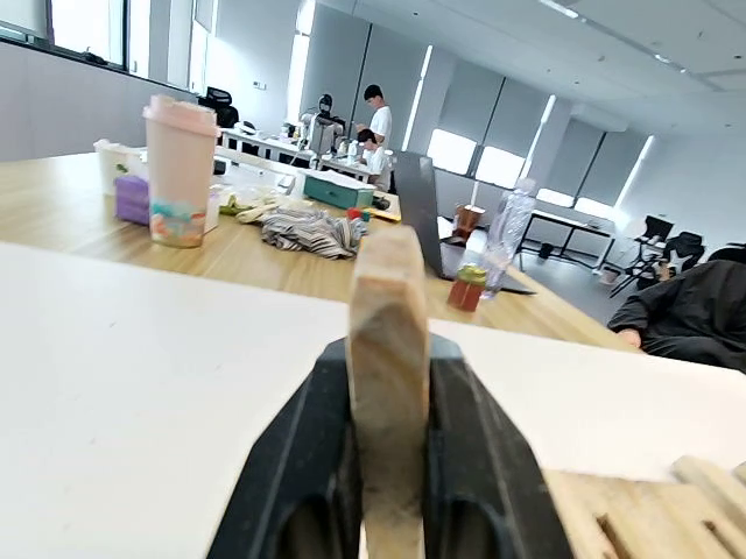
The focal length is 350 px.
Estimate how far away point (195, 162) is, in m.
0.465
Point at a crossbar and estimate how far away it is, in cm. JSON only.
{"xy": [388, 348], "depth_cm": 5.9}
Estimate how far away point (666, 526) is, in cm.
22.2
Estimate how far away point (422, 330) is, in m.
0.059
